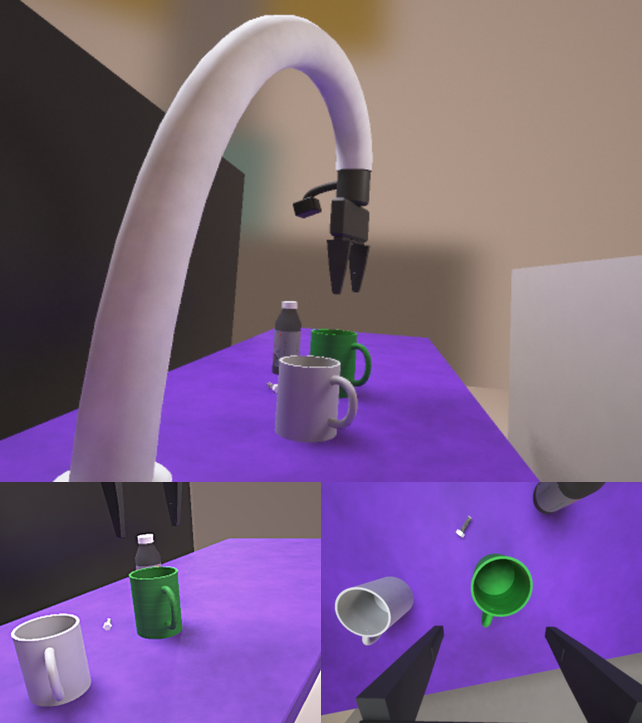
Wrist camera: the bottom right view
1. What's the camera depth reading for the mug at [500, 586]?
296mm
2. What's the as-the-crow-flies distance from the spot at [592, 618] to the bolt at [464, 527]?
305mm
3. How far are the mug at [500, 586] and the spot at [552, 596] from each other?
105mm
